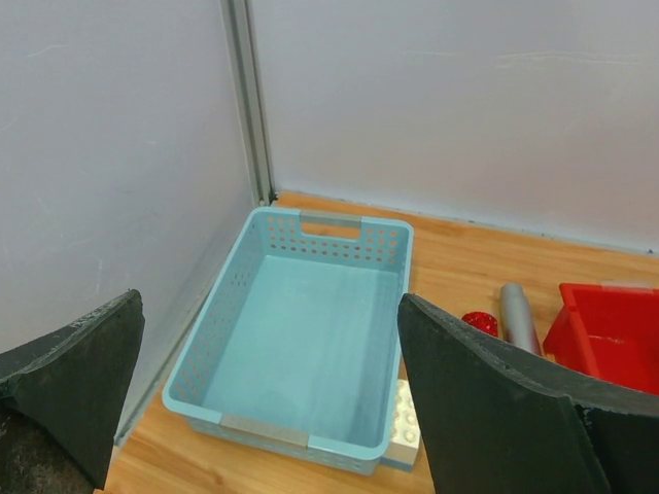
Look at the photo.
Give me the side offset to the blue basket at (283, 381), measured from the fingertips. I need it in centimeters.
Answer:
right by 1.1cm
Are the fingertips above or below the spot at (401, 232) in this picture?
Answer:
below
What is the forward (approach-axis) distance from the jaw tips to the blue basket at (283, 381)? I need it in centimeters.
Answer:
12.2cm
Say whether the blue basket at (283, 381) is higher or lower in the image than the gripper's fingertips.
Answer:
lower
